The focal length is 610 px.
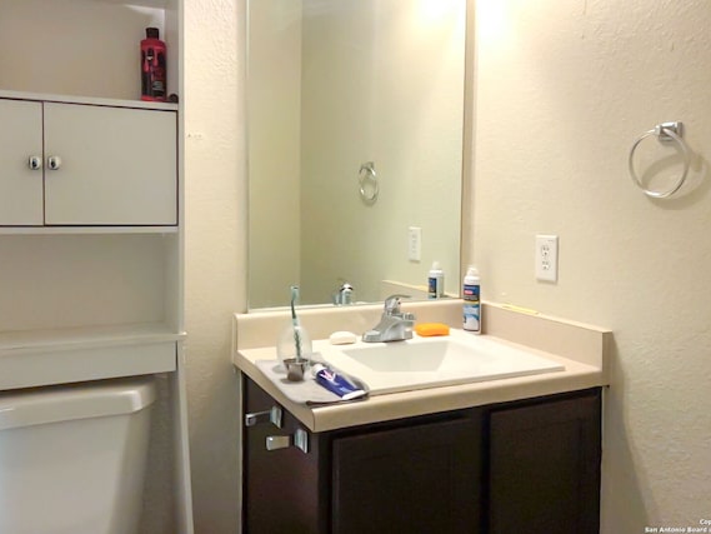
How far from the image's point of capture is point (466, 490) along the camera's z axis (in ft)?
4.15

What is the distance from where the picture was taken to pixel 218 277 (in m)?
1.56

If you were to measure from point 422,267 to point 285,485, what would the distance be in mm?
807

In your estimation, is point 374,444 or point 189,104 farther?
point 189,104

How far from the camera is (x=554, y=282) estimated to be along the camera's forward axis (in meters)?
1.54

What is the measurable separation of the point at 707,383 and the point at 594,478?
14.9 inches

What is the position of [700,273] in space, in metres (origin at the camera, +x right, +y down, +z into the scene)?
(0.67, 0.01, 1.19)

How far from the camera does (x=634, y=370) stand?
4.39 ft

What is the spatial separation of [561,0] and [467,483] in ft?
3.75

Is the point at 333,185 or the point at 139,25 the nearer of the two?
the point at 139,25

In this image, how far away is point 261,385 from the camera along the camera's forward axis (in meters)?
1.36

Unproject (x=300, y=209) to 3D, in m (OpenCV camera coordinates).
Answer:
(-0.15, -0.16, 1.68)

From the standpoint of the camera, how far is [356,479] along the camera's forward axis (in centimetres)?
114

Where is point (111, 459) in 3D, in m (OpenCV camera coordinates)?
(-0.52, 0.41, 1.30)

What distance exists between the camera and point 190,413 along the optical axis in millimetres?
1560

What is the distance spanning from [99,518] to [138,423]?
204 millimetres

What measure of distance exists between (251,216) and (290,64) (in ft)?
1.40

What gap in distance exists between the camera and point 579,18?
1438 millimetres

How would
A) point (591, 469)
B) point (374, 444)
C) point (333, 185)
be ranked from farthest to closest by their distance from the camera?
point (333, 185), point (591, 469), point (374, 444)

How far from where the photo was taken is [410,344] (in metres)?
1.62

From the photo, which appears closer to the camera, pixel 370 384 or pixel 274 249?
pixel 370 384

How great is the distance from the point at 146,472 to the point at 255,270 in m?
0.57

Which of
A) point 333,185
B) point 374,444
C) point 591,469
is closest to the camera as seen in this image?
point 374,444
